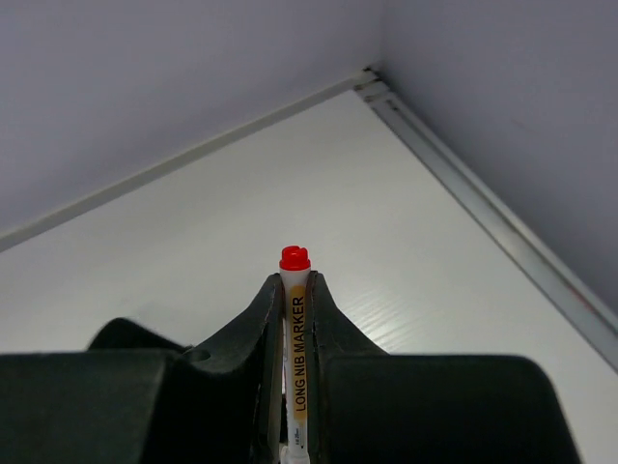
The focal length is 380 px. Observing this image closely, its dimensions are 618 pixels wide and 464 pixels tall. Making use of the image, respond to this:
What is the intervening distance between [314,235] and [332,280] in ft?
0.197

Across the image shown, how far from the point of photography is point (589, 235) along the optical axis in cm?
36.9

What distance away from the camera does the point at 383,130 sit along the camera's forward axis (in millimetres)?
504

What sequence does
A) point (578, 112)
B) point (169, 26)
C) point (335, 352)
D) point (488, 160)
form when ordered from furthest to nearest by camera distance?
point (488, 160), point (169, 26), point (578, 112), point (335, 352)

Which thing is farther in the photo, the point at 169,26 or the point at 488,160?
the point at 488,160

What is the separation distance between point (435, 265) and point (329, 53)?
1.114ft

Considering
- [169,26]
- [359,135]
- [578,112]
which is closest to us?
[578,112]

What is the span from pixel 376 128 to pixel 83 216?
0.398 metres

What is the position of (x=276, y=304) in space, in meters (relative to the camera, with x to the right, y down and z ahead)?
(-0.010, 0.021, 0.115)

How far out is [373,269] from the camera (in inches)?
15.87

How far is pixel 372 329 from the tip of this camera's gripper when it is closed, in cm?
24.2

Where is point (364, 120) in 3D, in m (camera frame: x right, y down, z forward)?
(0.073, -0.155, 0.518)

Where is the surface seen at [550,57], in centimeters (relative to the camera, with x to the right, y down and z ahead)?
(20.6, -15.2, 32.4)

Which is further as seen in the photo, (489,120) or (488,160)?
(488,160)

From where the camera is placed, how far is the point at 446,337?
1.175ft

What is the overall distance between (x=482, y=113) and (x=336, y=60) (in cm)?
23.2

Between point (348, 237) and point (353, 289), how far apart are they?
63 millimetres

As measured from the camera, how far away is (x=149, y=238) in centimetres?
45.8

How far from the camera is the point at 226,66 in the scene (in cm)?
48.2

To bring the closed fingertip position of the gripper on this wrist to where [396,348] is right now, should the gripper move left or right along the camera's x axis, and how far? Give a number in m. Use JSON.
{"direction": "right", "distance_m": 0.086}

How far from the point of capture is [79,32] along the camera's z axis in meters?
0.379

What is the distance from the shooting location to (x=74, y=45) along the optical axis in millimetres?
385

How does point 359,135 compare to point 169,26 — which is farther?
point 359,135

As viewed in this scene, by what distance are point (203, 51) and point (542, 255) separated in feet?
1.475

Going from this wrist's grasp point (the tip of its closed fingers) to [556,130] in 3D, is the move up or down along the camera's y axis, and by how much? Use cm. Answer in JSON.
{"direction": "up", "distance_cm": 11.6}

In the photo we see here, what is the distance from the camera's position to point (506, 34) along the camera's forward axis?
0.354m

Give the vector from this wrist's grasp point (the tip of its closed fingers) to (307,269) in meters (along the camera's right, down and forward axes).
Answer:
(0.004, -0.007, -0.007)
